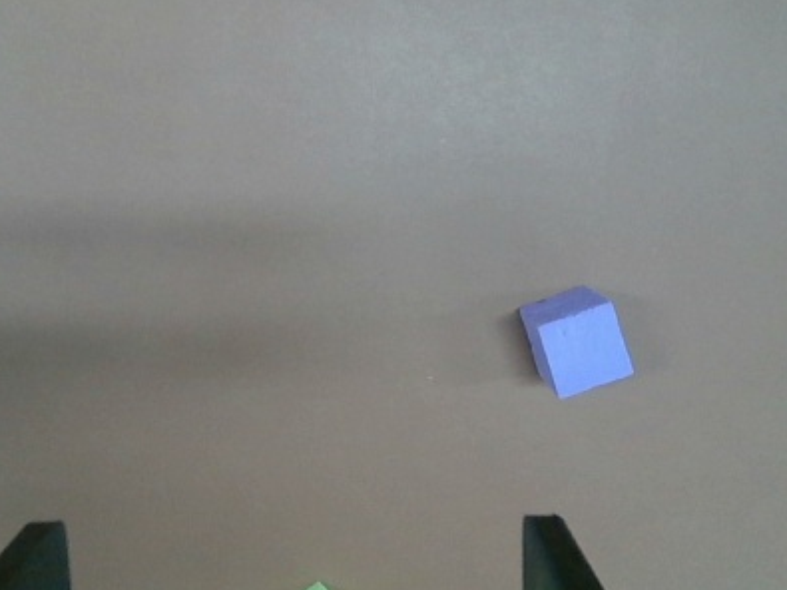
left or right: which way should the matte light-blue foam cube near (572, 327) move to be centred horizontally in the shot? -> left
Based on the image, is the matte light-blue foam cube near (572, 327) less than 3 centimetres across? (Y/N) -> N
